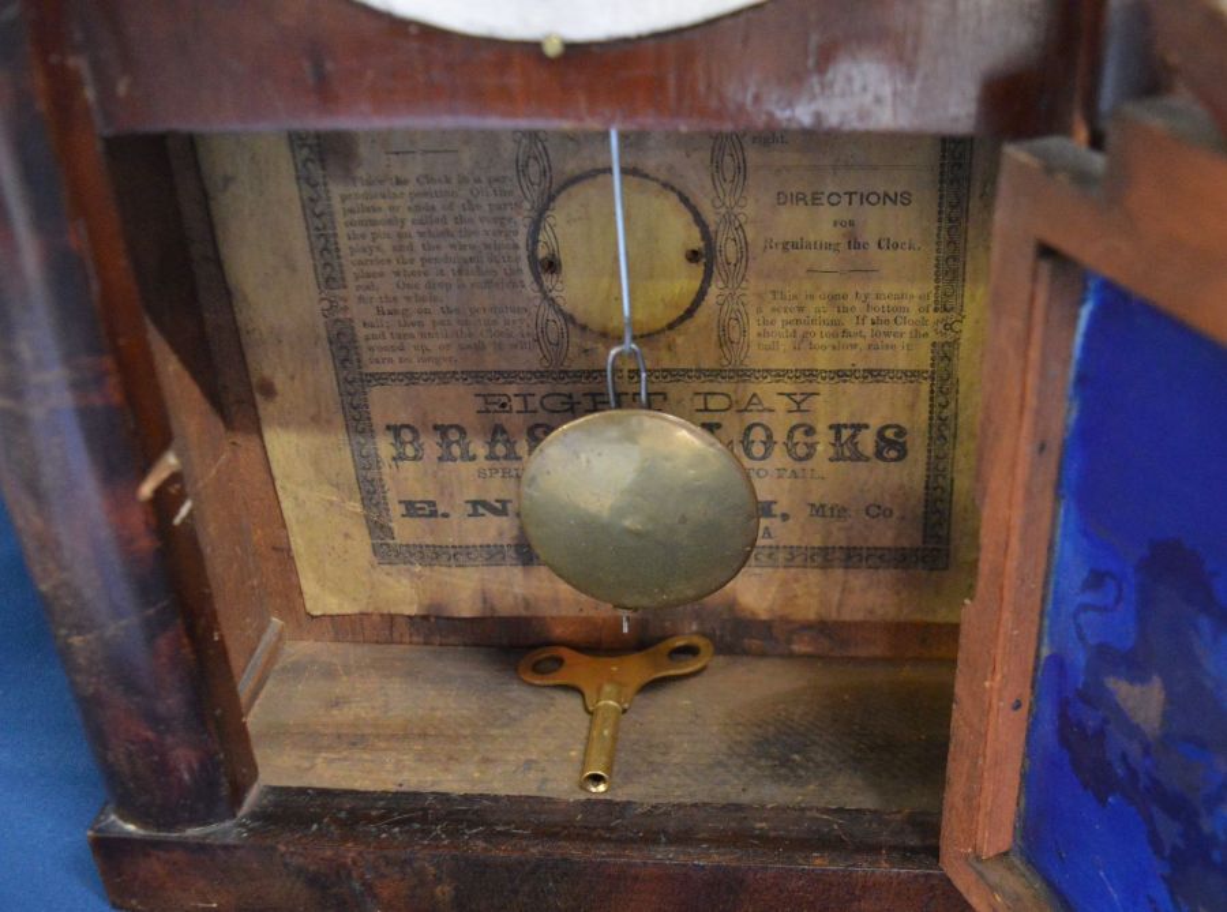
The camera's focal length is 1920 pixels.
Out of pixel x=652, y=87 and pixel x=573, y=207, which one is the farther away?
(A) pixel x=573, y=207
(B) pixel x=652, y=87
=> A
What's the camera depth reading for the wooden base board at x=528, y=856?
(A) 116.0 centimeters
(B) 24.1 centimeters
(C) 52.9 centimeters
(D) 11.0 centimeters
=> C
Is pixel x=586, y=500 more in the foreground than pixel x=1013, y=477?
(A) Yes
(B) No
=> B
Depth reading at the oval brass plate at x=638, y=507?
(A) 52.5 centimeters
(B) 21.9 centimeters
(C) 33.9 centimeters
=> A
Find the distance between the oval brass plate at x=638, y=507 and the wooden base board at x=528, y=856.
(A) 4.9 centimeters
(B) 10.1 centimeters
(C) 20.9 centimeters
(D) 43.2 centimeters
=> B
